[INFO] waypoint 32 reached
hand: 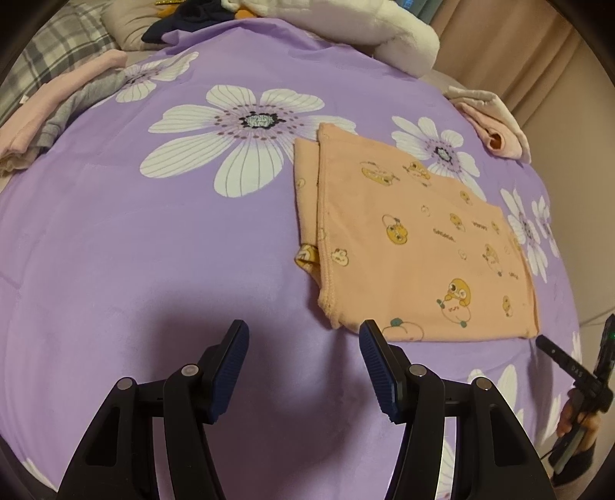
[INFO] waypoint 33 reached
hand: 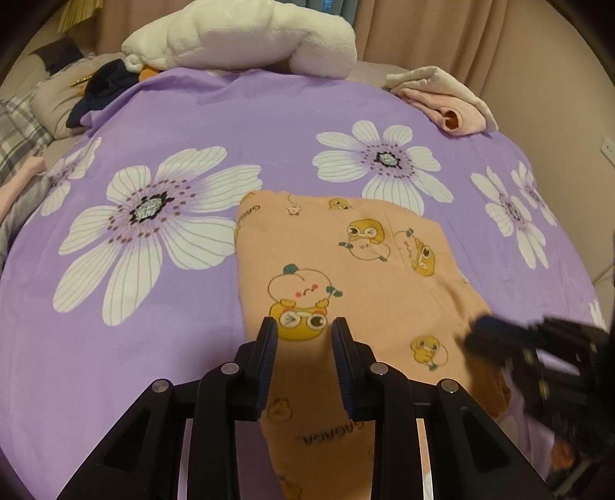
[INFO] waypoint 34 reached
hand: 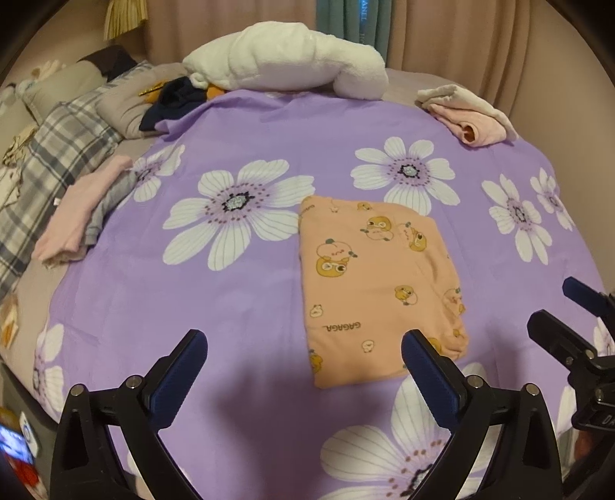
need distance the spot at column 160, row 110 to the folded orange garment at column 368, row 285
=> 719mm.
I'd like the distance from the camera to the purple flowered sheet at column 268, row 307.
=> 259mm.
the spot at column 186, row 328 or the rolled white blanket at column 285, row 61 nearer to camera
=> The spot at column 186, row 328.
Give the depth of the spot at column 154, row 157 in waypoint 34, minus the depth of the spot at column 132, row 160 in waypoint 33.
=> 214mm.
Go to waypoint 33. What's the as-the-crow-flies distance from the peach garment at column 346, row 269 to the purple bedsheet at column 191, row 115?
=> 394mm.
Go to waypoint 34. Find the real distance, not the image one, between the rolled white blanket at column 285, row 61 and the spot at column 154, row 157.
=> 390mm.
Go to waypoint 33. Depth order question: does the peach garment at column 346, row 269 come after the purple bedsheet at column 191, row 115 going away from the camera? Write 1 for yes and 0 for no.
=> 0
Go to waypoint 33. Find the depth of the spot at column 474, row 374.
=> 126mm.
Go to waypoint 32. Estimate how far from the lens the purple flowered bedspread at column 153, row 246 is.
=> 137mm.
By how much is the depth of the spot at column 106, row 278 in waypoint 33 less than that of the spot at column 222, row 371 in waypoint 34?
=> 62mm.
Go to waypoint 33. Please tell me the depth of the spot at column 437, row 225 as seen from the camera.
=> 209mm.
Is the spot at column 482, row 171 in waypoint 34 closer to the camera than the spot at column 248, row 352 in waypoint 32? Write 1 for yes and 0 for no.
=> 0
